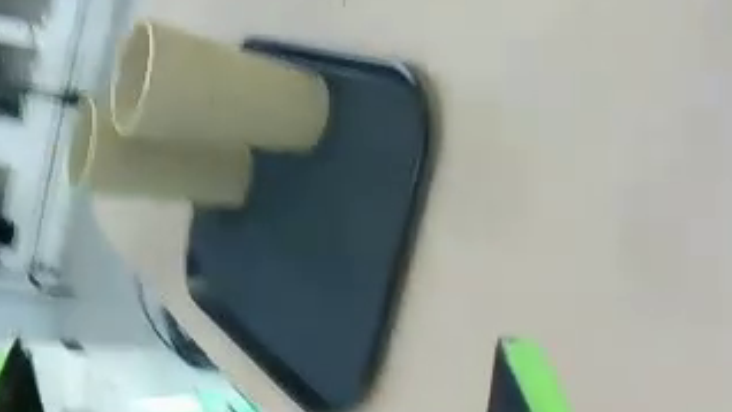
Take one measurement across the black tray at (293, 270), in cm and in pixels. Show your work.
Actual span ≈ 26.0 cm
Edge pixels: (267, 368), (347, 56)
Span in the image = √((347 − 267)² + (368 − 56)²) = 322 px
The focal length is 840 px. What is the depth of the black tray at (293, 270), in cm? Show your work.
Depth = focal length × actual span / span in the image = 840 × 26.0 / 322 = 67.8 cm
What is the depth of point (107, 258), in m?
3.82
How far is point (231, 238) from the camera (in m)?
0.78
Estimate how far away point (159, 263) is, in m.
0.95
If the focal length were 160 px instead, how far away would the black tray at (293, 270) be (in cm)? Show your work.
Depth = focal length × actual span / span in the image = 160 × 26.0 / 322 = 12.9 cm
